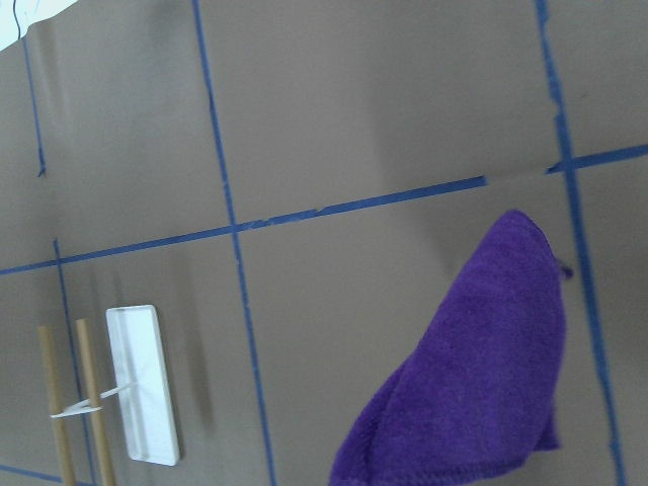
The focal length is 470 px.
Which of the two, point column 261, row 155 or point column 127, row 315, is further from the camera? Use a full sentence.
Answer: Given point column 261, row 155 and point column 127, row 315, the farther one from the lens is point column 127, row 315.
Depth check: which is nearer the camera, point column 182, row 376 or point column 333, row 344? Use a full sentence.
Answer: Comparing point column 182, row 376 and point column 333, row 344, the smaller distance from the camera belongs to point column 333, row 344.
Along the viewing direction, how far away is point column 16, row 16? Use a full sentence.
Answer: In camera coordinates, point column 16, row 16 has a depth of 826 mm.
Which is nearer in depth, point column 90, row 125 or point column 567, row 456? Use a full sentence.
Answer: When point column 90, row 125 and point column 567, row 456 are compared by distance to the camera, the closer is point column 567, row 456.
